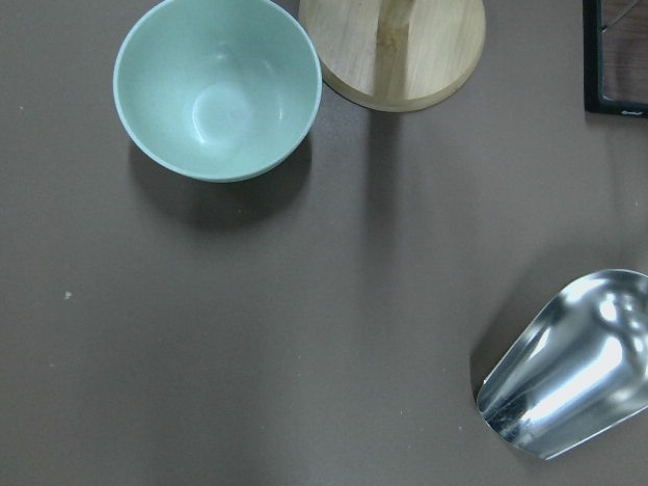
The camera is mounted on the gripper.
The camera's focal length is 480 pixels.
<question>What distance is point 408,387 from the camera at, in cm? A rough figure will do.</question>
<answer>35 cm</answer>
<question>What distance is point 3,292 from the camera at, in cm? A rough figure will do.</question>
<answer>34 cm</answer>
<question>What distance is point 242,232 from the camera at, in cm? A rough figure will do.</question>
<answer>36 cm</answer>
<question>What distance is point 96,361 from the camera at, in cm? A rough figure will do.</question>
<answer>34 cm</answer>
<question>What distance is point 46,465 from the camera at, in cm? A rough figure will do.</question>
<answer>32 cm</answer>
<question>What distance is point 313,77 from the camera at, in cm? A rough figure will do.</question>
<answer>32 cm</answer>
